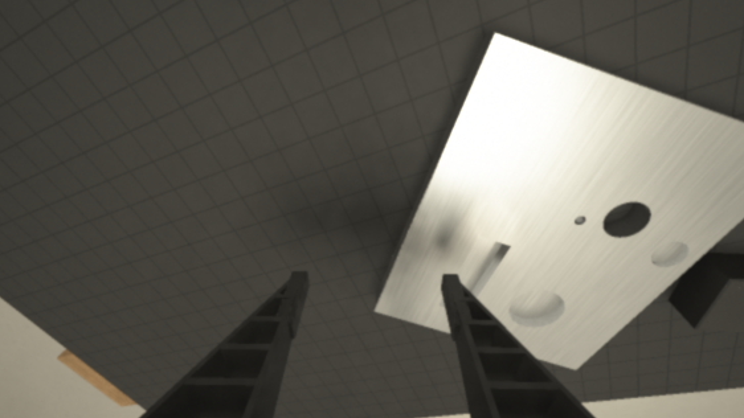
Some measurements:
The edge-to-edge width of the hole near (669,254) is 1.7 centimeters.
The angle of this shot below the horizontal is 58°.
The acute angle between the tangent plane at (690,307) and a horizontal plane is 90°.
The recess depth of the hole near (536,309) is 0.7 centimeters.
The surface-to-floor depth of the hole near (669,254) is 0.4 centimeters.
